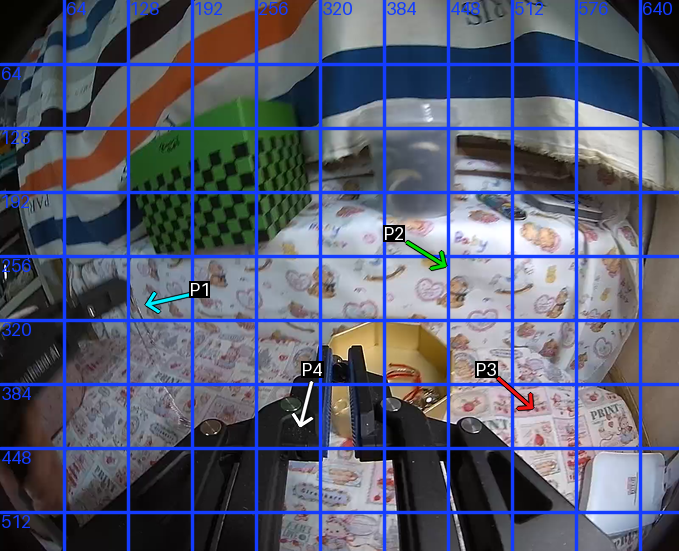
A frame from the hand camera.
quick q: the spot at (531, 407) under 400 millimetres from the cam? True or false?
true
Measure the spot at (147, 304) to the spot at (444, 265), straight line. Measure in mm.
around 447 millimetres
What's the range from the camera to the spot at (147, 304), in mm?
around 356 millimetres
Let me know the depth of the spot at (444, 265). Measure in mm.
around 222 millimetres
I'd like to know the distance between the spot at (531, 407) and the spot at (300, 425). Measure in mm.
around 233 millimetres
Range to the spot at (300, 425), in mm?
around 73 millimetres
